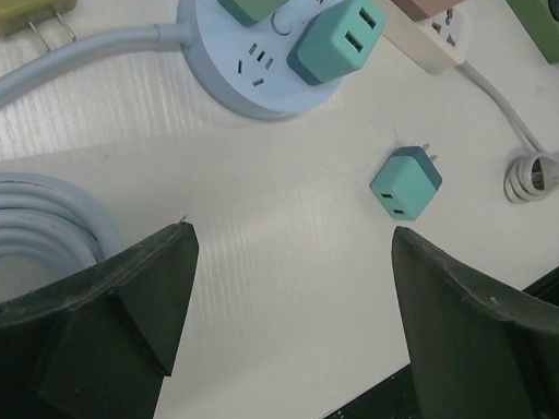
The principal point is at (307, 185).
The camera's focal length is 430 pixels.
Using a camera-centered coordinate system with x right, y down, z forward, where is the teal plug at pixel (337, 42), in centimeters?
(1.6, -7.4, 22.0)

